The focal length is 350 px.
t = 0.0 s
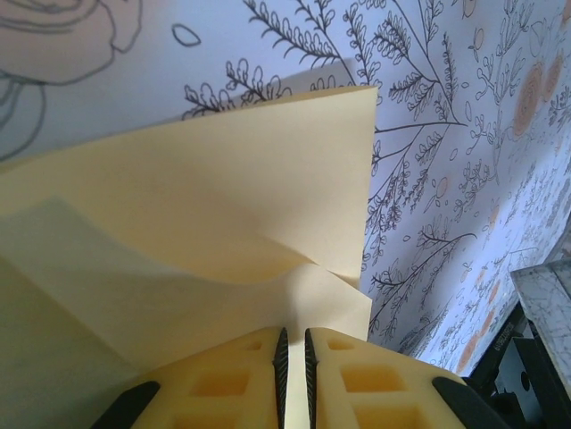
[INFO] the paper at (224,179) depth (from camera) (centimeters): 7
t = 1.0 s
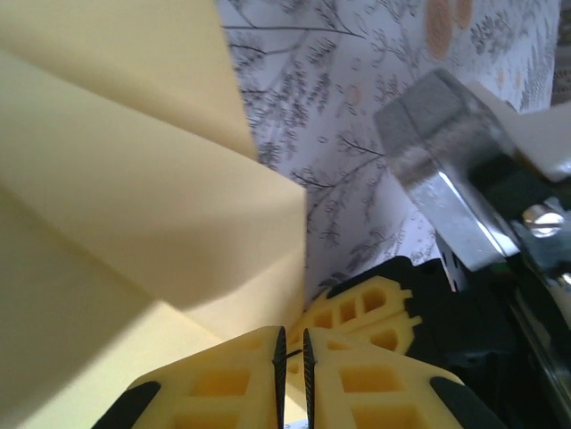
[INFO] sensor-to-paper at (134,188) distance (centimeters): 9
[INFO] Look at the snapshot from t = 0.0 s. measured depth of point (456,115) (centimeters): 13
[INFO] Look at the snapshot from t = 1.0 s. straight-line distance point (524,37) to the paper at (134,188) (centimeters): 40
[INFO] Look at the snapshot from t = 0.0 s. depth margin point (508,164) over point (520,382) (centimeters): 7
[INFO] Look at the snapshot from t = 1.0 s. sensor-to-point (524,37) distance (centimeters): 33
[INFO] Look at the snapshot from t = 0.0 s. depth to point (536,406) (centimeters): 12
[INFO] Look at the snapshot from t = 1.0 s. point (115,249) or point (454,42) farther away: point (454,42)
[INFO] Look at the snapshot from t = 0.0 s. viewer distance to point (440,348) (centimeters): 22
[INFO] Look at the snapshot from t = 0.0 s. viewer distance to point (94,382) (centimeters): 6
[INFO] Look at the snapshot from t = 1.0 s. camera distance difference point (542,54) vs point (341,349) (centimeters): 32
